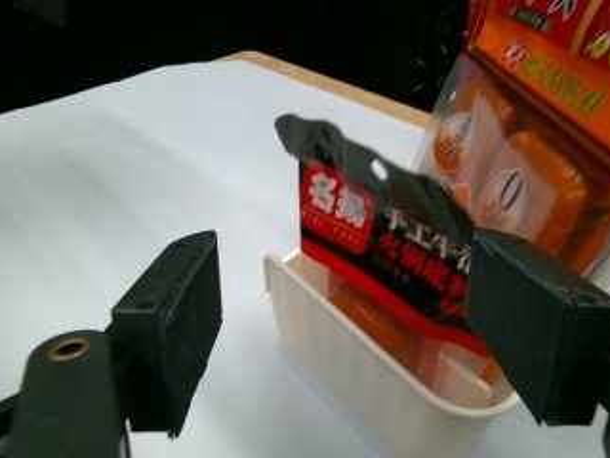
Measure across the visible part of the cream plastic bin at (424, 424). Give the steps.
Physical span ~ 11.9 cm
Edge pixels: (274, 303), (477, 437)
Span in pixels = sqrt((477 - 274)**2 + (437 - 303)**2) = 243 px
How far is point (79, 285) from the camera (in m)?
0.31
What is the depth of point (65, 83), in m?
1.05
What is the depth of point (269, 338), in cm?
27.6
